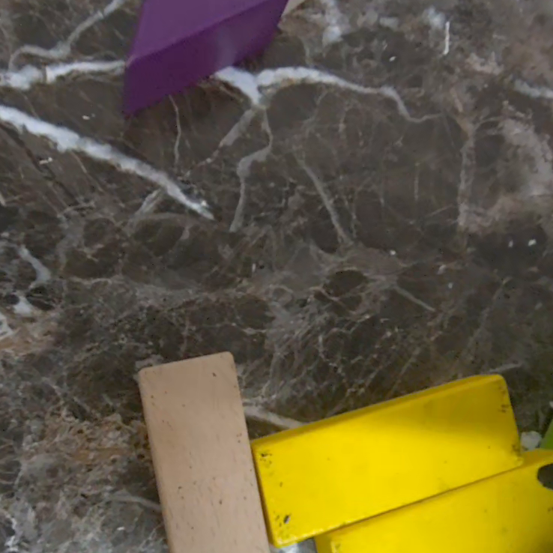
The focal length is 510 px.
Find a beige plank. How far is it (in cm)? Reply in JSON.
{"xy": [217, 536], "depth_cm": 14.9}
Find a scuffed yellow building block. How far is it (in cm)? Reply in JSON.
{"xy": [347, 467], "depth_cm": 15.7}
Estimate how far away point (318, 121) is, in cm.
18.1
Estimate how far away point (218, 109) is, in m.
0.175
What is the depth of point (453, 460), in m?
0.164
